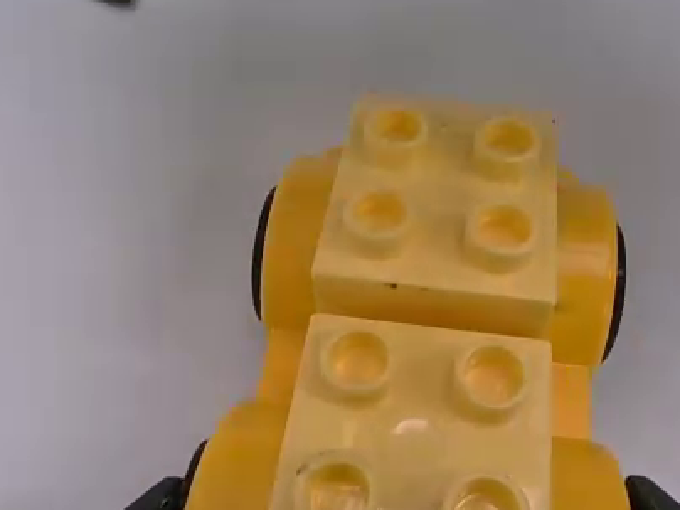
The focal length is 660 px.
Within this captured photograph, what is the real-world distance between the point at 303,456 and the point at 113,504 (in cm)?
5.4

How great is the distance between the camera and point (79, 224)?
5.73 inches

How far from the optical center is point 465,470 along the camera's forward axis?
2.87 inches

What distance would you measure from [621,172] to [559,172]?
4.8 centimetres

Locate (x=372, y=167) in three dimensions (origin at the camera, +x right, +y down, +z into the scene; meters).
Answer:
(0.005, -0.012, 0.094)

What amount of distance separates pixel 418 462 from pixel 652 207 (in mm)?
98

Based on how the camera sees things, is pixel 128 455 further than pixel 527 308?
Yes

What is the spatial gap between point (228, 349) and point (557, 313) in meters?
0.063

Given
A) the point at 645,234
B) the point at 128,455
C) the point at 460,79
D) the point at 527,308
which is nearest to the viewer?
the point at 527,308

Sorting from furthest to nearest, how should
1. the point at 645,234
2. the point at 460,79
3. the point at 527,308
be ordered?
the point at 460,79 → the point at 645,234 → the point at 527,308

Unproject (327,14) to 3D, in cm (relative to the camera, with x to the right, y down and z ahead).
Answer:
(-0.3, -6.6, 18.3)

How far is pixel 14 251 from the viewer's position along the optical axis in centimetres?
14.2

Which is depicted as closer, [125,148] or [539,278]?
[539,278]

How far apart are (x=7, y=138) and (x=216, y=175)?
2.04 inches

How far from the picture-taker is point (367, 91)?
166 millimetres

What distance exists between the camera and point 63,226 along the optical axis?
0.477ft

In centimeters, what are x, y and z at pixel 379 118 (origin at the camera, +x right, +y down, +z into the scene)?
(0.6, -2.0, 9.7)

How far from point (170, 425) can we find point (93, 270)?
0.039 metres

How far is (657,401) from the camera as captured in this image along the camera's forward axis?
11.7cm

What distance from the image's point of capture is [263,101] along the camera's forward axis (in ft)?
0.541

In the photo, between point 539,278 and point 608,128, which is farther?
point 608,128

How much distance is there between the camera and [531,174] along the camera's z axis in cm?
9.2

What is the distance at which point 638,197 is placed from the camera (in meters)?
0.144
